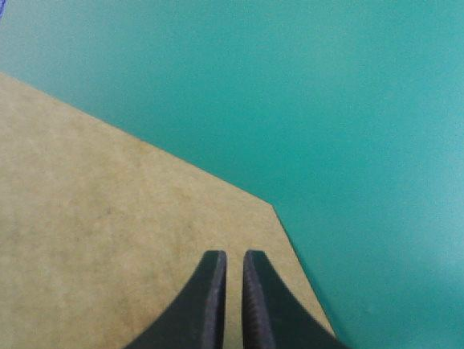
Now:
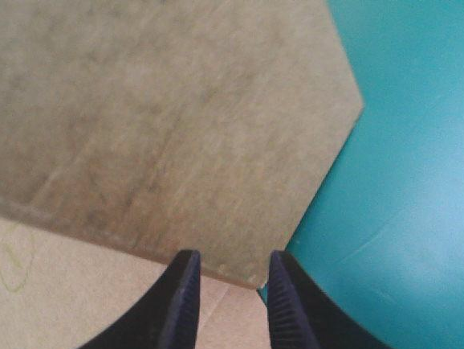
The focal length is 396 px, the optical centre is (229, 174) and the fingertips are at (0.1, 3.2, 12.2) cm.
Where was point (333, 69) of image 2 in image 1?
[231, 195]
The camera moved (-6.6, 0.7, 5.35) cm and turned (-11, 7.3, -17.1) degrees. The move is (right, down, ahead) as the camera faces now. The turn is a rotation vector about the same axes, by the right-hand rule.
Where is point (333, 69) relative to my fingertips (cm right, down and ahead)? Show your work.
Same point in image 1: (231, 195)
Lens distortion: small
Corrected for the turn = (231, 195) rotated by (11, -7.3, 17.1) degrees = (186, 112)
Disparity in x = 186 - 333 = -147 px
Pixels from centre = 186 - 229 = -43 px
Depth = (focal length * move right - pixels from centre * move ahead) / disparity = (396 * (-6.6) - (-43) * 5.35) / (-147) = (-2613.6 - (-230.05)) / (-147) = -2383.55 / (-147) = 16.2 cm
Right of the camera = (x - centre x) * depth / focal length = (333 - 229) * 16.2 / 396 = 4.3 cm
Down from the camera = (y - centre y) * depth / focal length = (69 - 174) * 16.2 / 396 = -4.3 cm
From the fingertips = (right, down, depth) - fingertips = (4.3, -4.3, 16.2) - (0.1, 3.2, 12.2) = (4.2, -7.5, 4.0) cm
If I closed now, would that point be between the fingertips? no
